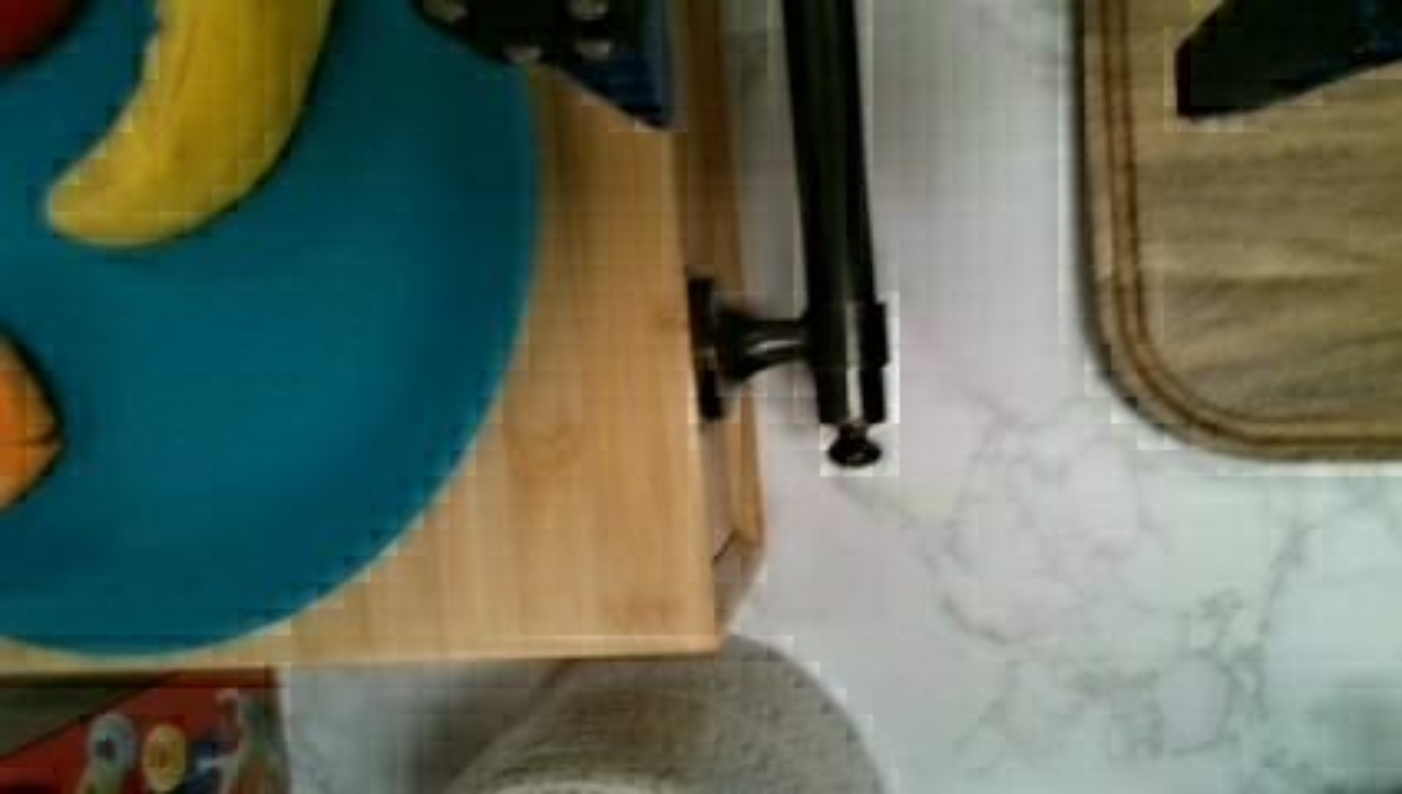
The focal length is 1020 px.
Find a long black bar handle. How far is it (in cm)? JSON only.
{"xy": [848, 355], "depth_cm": 29.8}
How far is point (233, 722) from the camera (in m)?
0.391
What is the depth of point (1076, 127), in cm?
36.8
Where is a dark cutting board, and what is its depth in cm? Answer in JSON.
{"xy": [1244, 206], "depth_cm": 34.8}
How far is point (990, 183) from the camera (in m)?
0.375
